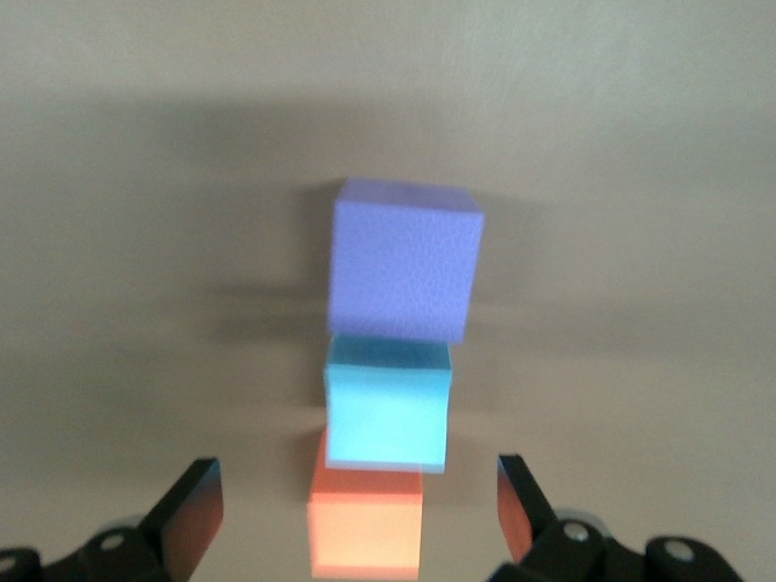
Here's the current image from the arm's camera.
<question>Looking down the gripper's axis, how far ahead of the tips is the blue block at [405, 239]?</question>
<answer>Something like 0.043m.</answer>
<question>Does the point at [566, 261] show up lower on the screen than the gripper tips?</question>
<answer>No.</answer>
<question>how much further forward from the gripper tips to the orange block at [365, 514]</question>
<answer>Still 0.089m.</answer>
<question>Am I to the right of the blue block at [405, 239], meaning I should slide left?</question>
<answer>no</answer>
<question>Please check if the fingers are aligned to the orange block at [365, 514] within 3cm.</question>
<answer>no</answer>
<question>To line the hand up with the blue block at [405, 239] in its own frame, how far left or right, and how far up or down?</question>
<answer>Shift 0.017m to the right and 0.078m up.</answer>
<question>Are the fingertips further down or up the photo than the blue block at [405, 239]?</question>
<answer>In the photo, the fingertips appear further down.</answer>
